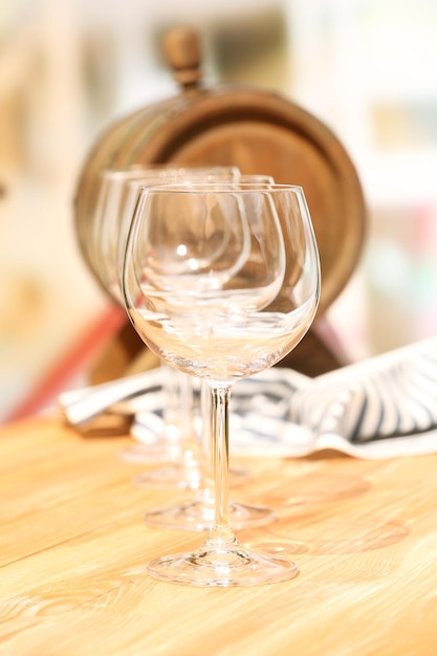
does the wine glass located at (220, 322) exceed 80 inches in distance from the camera
Yes or no?
Answer:
no
Can you tell how far the point at (168, 314) is from the camera (inches)? Leave out the unit.
Answer:
35.2
What's the depth to the glass foot located at (222, 568) (inches)? Leave out the unit.
Answer:
35.5
